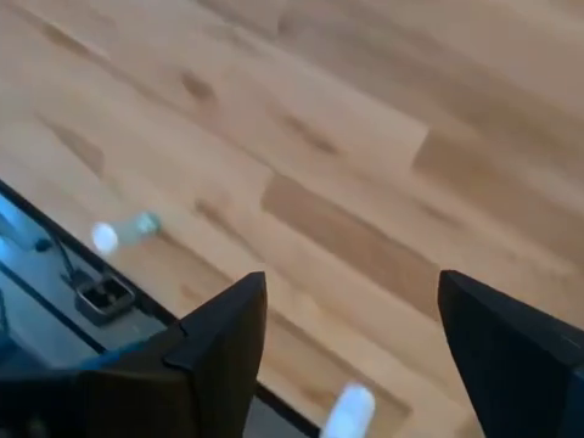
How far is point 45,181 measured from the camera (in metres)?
0.505

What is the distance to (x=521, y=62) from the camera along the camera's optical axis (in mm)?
241

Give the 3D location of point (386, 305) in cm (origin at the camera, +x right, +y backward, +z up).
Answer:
(8.2, -33.4, -7.5)

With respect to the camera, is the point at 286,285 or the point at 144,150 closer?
the point at 286,285

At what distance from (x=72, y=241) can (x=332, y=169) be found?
36.8cm

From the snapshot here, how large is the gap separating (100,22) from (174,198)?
18.4cm

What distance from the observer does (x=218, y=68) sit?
34.7 cm

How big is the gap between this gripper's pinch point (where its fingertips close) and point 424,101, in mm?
210

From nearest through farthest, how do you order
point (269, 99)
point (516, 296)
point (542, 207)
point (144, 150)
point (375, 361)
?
point (542, 207) < point (516, 296) < point (269, 99) < point (375, 361) < point (144, 150)

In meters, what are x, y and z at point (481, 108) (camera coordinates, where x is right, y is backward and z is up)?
(0.130, -0.259, 0.075)

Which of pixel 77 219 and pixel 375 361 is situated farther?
pixel 77 219

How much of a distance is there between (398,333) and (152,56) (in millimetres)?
338

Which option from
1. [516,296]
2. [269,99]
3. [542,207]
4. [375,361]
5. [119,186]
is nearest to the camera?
[542,207]

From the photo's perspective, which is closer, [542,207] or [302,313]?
[542,207]

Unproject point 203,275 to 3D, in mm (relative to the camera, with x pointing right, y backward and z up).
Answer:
(-92, -423, -60)

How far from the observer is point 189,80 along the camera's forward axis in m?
0.364

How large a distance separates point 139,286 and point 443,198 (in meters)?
0.361

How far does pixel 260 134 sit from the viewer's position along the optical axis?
34.5 cm

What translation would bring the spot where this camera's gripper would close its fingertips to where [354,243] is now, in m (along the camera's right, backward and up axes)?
(0.035, -0.223, -0.003)

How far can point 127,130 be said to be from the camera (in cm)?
41.7

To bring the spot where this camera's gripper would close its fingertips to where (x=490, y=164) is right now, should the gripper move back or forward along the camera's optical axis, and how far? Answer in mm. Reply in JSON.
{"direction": "forward", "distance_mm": 157}

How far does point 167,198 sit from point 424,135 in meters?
0.265

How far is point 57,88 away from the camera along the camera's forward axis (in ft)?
1.469

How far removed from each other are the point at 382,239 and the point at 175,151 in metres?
0.218

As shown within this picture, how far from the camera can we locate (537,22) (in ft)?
0.759

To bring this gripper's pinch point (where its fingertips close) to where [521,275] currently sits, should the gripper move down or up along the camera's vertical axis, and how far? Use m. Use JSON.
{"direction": "down", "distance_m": 0.023}

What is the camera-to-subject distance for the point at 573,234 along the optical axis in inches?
9.94
